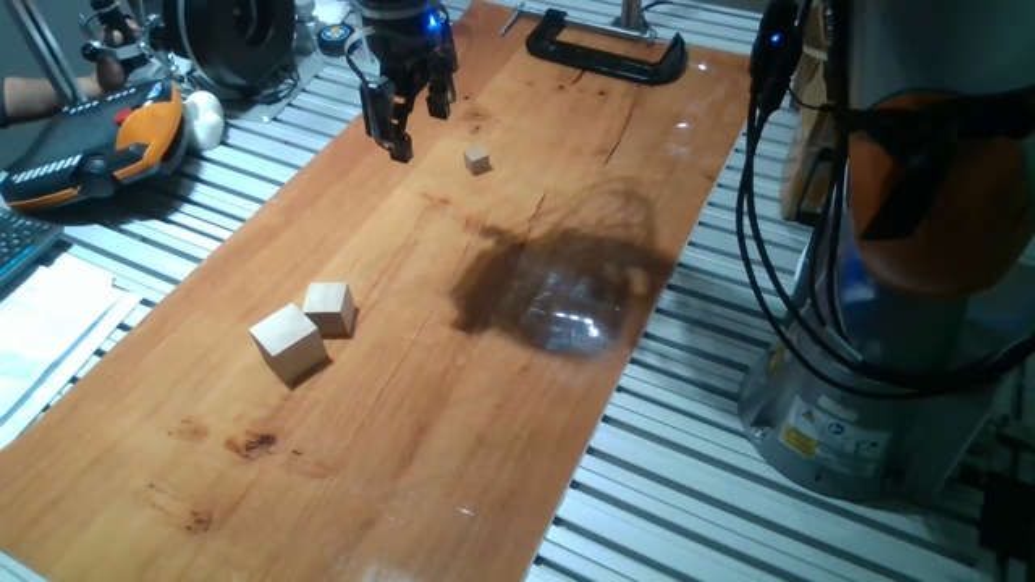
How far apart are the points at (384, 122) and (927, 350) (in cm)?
54.9
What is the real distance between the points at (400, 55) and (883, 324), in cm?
51.5
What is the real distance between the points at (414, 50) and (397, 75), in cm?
3.3
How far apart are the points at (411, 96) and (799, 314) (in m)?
0.44
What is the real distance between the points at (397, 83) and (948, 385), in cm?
59.3
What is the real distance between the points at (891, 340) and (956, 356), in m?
0.06
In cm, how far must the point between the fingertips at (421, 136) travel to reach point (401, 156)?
5.1
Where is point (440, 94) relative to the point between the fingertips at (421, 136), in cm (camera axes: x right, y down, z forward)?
2.2, -4.8, 0.1
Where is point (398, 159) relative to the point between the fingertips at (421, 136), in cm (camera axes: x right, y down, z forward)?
-1.9, 3.3, -4.1
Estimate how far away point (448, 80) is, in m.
0.84
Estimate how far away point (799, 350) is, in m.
0.71
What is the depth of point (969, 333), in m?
0.66
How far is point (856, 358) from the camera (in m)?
0.66
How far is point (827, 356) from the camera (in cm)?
68.1
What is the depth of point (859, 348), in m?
0.66
